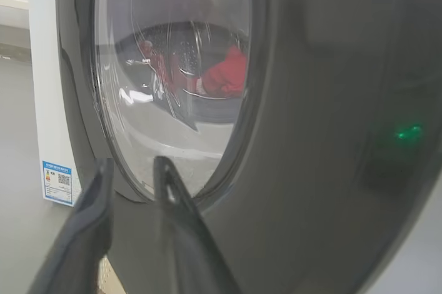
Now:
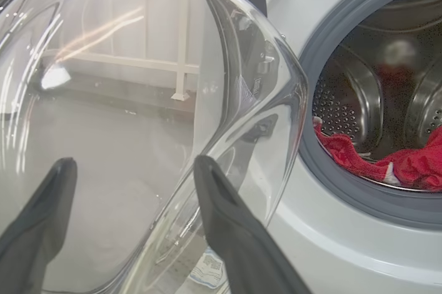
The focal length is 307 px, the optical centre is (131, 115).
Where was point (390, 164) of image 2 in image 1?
[200, 79]
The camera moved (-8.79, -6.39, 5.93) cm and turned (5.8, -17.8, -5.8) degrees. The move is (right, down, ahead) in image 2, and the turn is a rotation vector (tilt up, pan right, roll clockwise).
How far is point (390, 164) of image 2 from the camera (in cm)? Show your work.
In image 1: (200, 79)
Lens distortion: too large to triangulate
Depth: about 44.7 cm
